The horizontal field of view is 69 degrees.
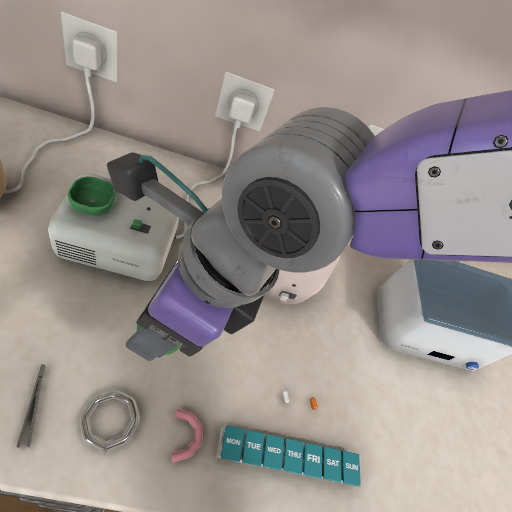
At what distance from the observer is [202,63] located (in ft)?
1.896

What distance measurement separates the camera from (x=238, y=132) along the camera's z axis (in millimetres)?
665

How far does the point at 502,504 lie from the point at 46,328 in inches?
25.14

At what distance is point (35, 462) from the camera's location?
1.260 ft

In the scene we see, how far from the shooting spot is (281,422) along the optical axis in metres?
0.479

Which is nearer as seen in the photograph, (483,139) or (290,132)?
(483,139)

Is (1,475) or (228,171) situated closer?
(228,171)

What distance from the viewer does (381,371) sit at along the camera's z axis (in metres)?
0.566

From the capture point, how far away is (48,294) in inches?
19.16

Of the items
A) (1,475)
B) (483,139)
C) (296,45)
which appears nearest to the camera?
(483,139)

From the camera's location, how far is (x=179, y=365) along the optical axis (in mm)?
483

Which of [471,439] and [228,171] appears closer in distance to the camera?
[228,171]

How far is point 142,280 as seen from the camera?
53.7cm

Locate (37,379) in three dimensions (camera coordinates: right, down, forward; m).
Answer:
(-0.246, 0.139, 0.421)

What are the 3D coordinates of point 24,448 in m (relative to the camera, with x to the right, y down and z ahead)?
(-0.240, 0.199, 0.388)

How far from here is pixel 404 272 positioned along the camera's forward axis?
582 millimetres

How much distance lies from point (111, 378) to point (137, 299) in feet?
0.364

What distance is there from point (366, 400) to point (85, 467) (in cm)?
36.4

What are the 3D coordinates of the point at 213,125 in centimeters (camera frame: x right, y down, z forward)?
(-7.5, -23.0, 66.0)

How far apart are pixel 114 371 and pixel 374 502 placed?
1.165 ft

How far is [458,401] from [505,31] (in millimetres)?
526

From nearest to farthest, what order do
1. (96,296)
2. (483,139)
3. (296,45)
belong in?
(483,139) < (96,296) < (296,45)

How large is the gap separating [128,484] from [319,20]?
617 mm
